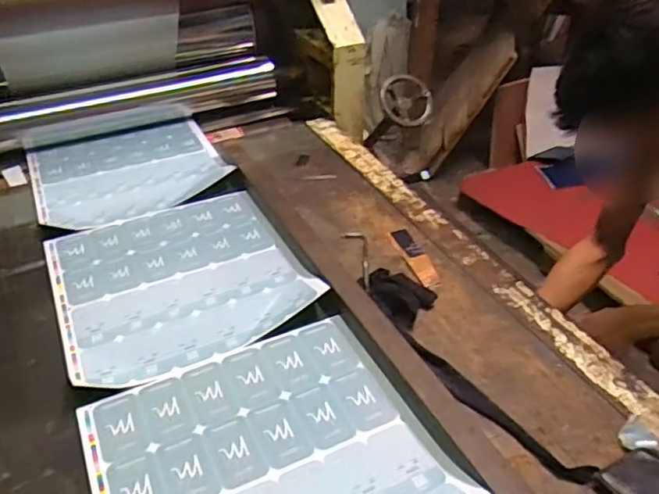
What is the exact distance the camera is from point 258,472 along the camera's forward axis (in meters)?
0.666

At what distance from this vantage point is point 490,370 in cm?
78.2

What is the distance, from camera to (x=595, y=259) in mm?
1155

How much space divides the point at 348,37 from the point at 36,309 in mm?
875

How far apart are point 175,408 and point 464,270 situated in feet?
1.592

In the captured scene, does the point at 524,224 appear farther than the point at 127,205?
Yes

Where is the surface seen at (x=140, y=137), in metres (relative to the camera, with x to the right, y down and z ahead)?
(-0.417, -0.243, 1.334)

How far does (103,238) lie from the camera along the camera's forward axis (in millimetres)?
1031

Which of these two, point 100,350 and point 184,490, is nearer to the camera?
point 184,490

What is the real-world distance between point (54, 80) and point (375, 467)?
3.472 ft

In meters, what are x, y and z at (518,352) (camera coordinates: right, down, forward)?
(0.254, 0.142, 0.808)

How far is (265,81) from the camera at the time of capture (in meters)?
1.458

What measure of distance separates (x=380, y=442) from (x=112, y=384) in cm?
34.6

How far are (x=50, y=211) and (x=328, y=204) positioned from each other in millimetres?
508

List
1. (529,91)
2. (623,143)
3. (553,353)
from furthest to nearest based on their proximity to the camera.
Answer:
(529,91), (623,143), (553,353)

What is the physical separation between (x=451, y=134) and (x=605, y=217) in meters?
1.594

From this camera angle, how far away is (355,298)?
0.846 m

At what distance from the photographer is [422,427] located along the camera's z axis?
702 mm

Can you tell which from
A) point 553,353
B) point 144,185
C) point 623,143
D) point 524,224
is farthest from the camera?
point 524,224

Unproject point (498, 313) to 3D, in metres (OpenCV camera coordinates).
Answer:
(0.247, 0.098, 0.881)

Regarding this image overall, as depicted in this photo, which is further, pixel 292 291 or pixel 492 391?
pixel 292 291

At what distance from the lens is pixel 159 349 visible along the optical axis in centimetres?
82.3

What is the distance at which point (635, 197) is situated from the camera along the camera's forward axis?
3.726ft
